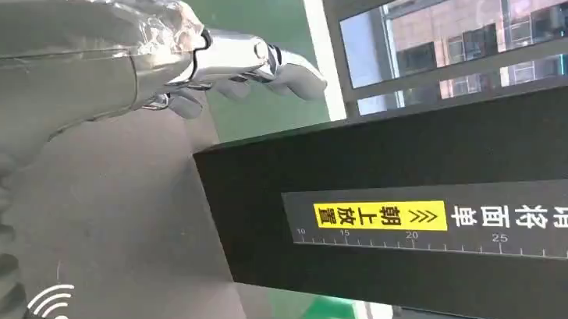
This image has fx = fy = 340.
Check the length of the yellow label. Roughly is fine.
=> Roughly 8 centimetres.
Depth of the yellow label from the viewer? Roughly is fine.
=> Roughly 22 centimetres.
